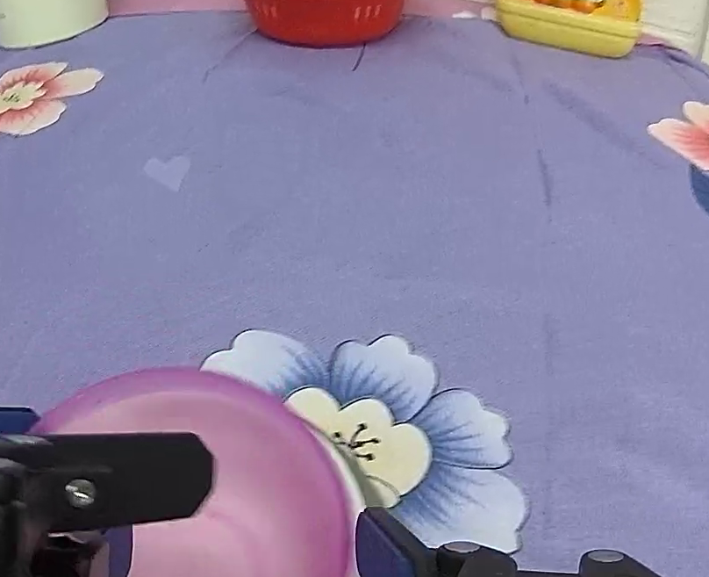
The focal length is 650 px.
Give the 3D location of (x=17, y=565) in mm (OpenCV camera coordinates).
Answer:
(-39, 32, 64)

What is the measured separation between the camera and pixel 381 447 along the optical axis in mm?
247

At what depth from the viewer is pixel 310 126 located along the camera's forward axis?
439 mm

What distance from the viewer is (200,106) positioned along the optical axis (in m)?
0.46

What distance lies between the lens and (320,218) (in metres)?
0.36

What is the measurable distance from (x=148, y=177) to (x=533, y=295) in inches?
9.38

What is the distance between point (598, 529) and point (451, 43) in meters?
0.47

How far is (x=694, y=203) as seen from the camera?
1.261 ft

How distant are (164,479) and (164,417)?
3.08 inches

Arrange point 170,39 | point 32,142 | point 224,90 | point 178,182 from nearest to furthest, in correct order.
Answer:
point 178,182
point 32,142
point 224,90
point 170,39

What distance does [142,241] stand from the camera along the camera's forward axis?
34.1cm

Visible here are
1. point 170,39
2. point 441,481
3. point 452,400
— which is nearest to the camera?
point 441,481

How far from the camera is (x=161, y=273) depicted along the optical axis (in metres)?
0.32

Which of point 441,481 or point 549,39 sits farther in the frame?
point 549,39

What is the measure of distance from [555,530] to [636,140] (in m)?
0.33

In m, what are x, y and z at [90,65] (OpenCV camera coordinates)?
(-0.234, -0.211, 0.543)

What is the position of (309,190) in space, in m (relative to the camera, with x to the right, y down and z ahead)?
(-0.026, -0.057, 0.379)

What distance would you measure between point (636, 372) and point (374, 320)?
12.5 centimetres

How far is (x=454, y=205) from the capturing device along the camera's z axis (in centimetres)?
37.1

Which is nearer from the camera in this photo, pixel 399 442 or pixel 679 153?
pixel 399 442

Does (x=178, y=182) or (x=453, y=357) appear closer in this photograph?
(x=453, y=357)

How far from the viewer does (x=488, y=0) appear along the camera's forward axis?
663 millimetres

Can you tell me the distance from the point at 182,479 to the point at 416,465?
147 mm
